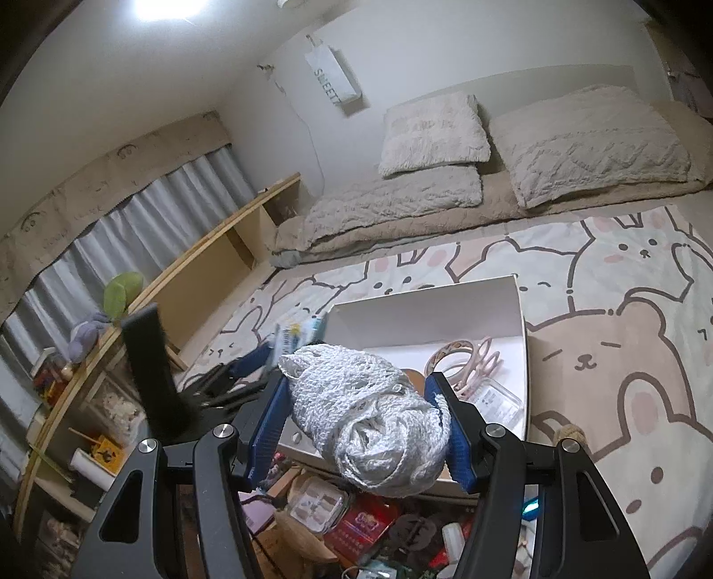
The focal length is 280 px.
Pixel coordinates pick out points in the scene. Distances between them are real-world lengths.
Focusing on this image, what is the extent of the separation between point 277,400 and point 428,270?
596 millimetres

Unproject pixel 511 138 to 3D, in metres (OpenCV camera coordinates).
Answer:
(0.487, -0.537, 0.659)

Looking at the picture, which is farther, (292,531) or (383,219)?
(383,219)

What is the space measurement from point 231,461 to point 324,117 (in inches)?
53.20

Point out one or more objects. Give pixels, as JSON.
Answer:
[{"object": "clear case", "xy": [497, 403]}, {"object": "knotted rope", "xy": [568, 434]}, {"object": "wooden shelf", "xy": [214, 250]}]

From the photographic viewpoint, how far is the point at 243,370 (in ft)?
0.81

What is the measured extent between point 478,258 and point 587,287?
26.6 centimetres

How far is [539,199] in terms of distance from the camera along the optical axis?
57.8cm

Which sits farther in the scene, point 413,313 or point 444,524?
point 413,313

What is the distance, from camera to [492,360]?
37.5 centimetres

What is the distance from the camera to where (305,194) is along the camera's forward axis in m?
1.37

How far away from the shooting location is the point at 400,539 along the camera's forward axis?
0.656ft

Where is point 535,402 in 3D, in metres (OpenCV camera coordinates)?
(0.230, 0.125, 0.291)

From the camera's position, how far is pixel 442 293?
0.38 metres

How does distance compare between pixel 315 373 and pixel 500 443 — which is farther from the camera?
pixel 315 373

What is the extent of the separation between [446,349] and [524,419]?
0.24 meters

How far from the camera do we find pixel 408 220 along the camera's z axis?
2.630ft

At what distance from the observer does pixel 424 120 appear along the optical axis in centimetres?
76.7
